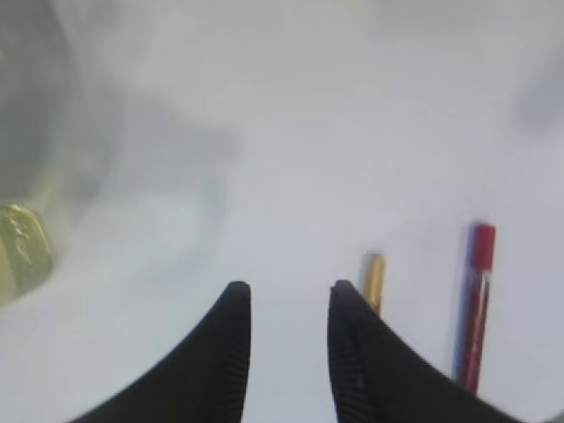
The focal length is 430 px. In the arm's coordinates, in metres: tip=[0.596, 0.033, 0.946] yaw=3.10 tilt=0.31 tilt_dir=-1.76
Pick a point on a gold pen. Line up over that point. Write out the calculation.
Gold pen: pixel (376, 266)
Where the gripper would land: (274, 226)
Offset right in the picture ≈ 0.070 m
Offset up in the picture ≈ -0.025 m
Picture right, in the arm's axes = (cos(yaw), sin(yaw)) = (cos(3.10), sin(3.10)) = (-0.999, 0.042)
Picture up, in the arm's axes = (-sin(yaw), cos(yaw)) = (-0.042, -0.999)
Move = offset right × picture right + offset up × picture up = 0.070 × (-0.999, 0.042) + (-0.025) × (-0.042, -0.999) = (-0.069, 0.028) m
New position = tip + move = (0.596, 0.033) + (-0.069, 0.028) = (0.527, 0.061) m
Distance to move = √((-0.069)² + 0.028²) = 0.074 m
Lined up before moving (within 0.02 m)? 0.074 ≥ 0.02, so no
